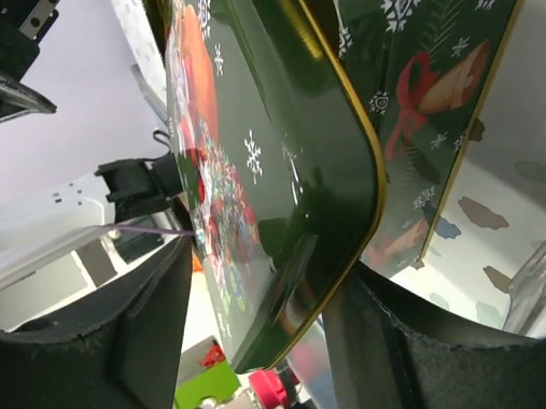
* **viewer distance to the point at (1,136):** 75.2 cm
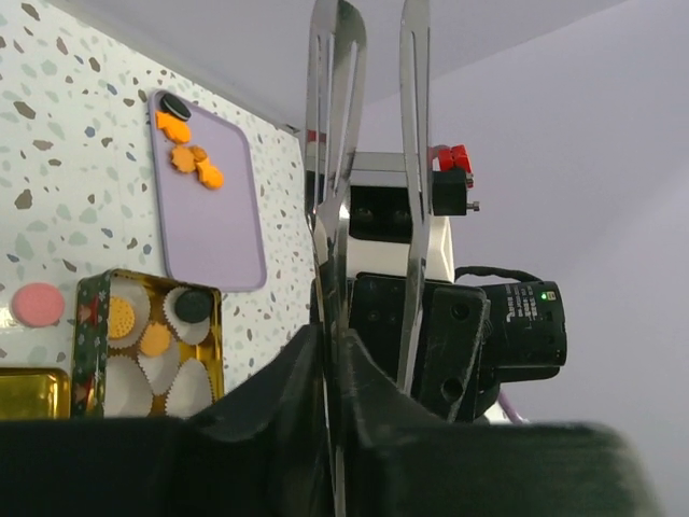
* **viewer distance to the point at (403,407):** 7.8 cm
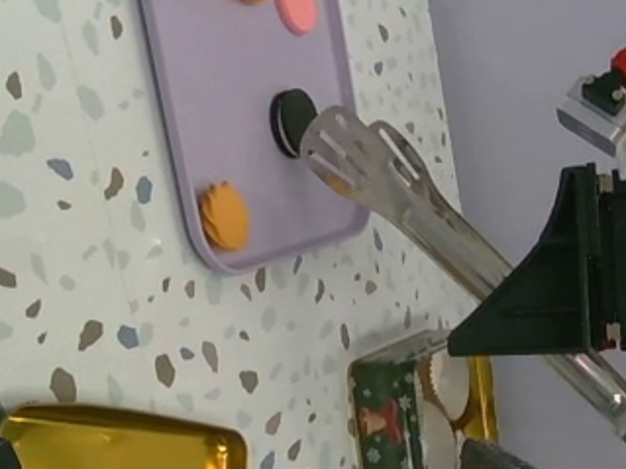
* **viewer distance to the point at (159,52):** 43.0 cm
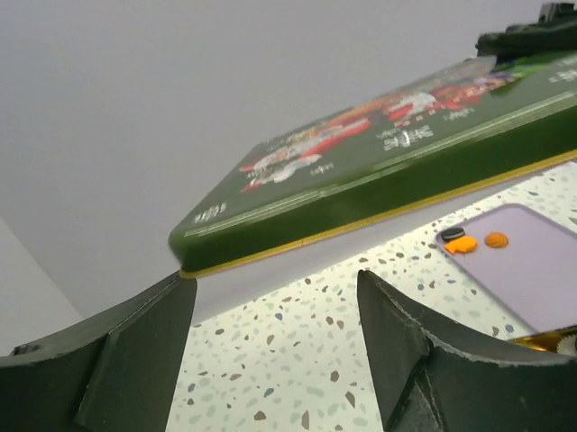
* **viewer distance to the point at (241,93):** 56.2 cm
